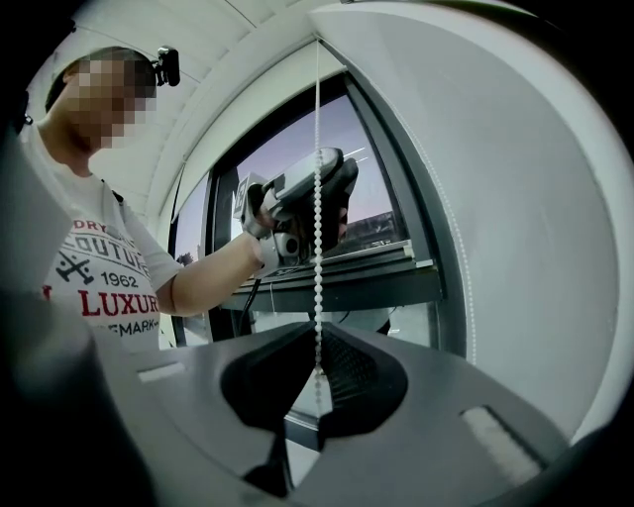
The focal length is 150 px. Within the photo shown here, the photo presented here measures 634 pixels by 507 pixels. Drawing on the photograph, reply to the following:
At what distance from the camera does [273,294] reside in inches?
17.08

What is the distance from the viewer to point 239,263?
22.7cm

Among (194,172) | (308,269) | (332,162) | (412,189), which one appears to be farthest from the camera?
(194,172)

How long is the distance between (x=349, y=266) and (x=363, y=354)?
0.27 meters

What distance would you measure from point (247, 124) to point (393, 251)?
0.88 metres

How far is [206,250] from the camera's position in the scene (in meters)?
0.63

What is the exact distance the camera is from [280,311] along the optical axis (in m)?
0.42

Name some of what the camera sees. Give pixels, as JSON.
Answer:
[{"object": "bead chain", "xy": [317, 178]}]

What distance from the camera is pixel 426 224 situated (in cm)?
25.0

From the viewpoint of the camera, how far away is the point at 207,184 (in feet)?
2.32

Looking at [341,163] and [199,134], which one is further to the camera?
[199,134]

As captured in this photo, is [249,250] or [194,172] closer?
[249,250]

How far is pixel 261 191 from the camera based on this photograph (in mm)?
187

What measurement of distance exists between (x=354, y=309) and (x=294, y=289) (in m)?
0.17

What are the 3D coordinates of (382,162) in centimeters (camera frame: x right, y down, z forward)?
(14.8, -20.8, 30.8)

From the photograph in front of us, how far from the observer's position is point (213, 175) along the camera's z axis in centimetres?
70.0

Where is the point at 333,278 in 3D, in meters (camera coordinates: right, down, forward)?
(0.031, 0.064, 0.343)

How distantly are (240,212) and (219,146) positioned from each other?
2.993ft
